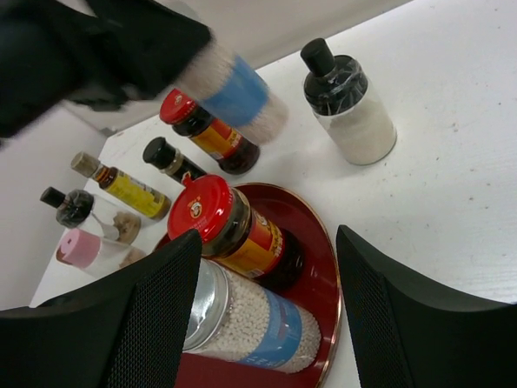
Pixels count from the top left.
the slim yellow bottle forward separation from fingertips along the gripper's axis	23.9 cm
left or right from the fingertips to the black cap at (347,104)	Right
end effector to the black cap axial	17.7 cm
lateral correction for the slim yellow bottle	Left 21.8 cm
